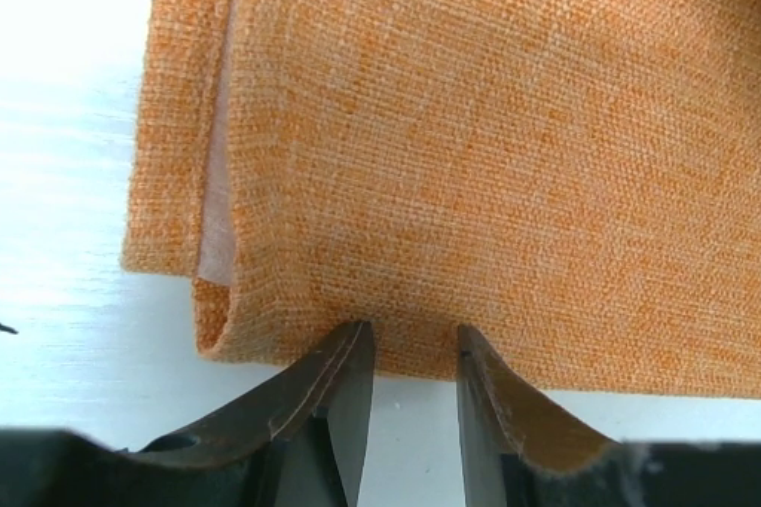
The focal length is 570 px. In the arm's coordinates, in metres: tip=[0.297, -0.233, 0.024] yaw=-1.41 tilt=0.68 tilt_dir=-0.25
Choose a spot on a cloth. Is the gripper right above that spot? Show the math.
Cloth: at (550, 128)
Where the gripper would land: (399, 330)
Gap right in the image ≈ 0.041 m
Gap up in the image ≈ 0.052 m
Image right, in the arm's axes = (cos(yaw), sin(yaw)) = (cos(-1.41), sin(-1.41)) = (0.160, -0.987)
Image up, in the arm's axes = (-sin(yaw), cos(yaw)) = (0.987, 0.160)
Move = gap right × image right + gap up × image up = 0.041 × (0.160, -0.987) + 0.052 × (0.987, 0.160) = (0.058, -0.032) m
Goal = tip + move = (0.297, -0.233) + (0.058, -0.032) = (0.355, -0.265) m
Distance to move = √(0.058² + (-0.032)²) = 0.066 m
Lined up (within 0.02 m)? 0.066 ≥ 0.02, so no
